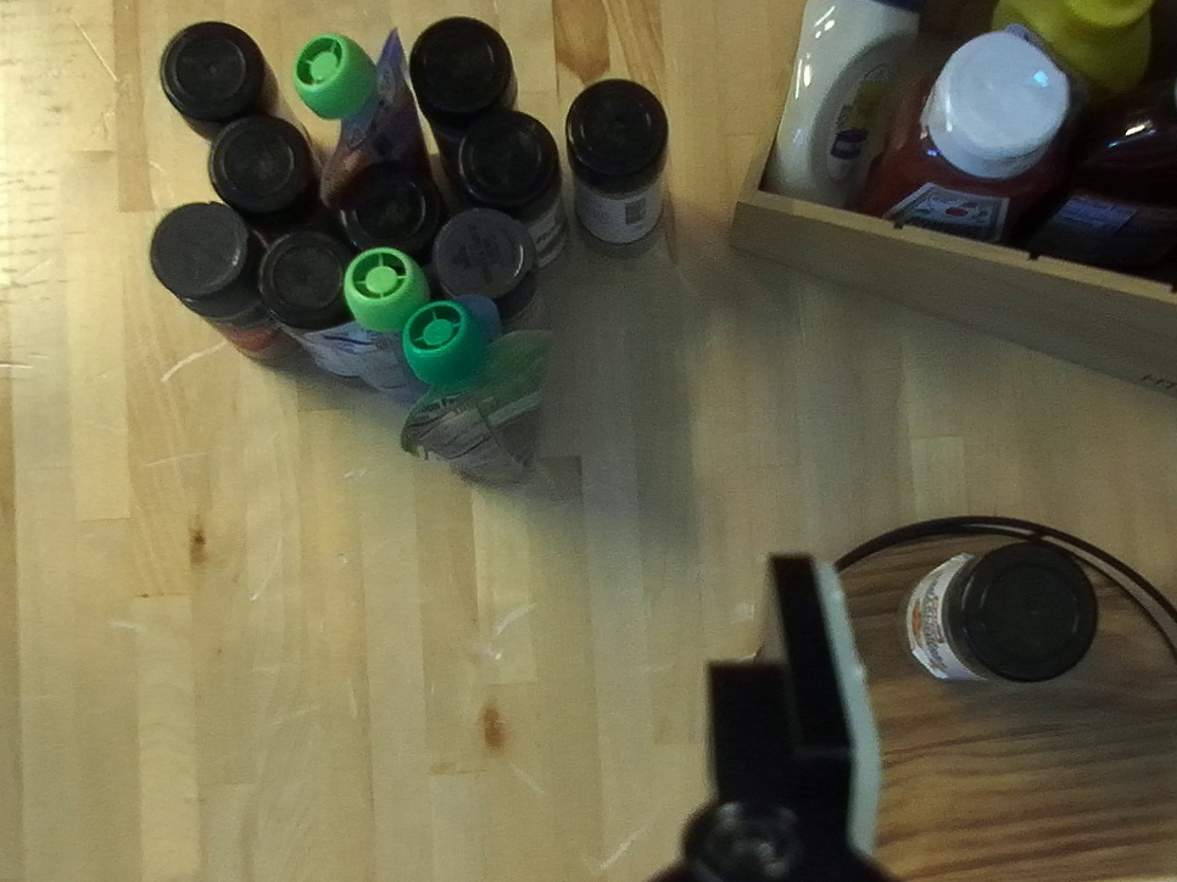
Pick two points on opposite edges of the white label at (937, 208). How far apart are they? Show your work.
Physical size ≈ 4.9 cm
Opposite edges: (899, 201), (1006, 221)
Size in pixels = √((1006 − 899)² + (221 − 201)²) = 109 px
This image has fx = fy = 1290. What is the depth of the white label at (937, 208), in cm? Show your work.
Distance from the camera = focal length × physical size / size in pixels = 1290 × 4.9 / 109 = 58.0 cm
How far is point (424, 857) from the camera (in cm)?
63.1
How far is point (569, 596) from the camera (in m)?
0.644
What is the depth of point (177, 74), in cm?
55.0
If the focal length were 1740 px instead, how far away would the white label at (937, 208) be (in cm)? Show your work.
Distance from the camera = focal length × physical size / size in pixels = 1740 × 4.9 / 109 = 78.2 cm
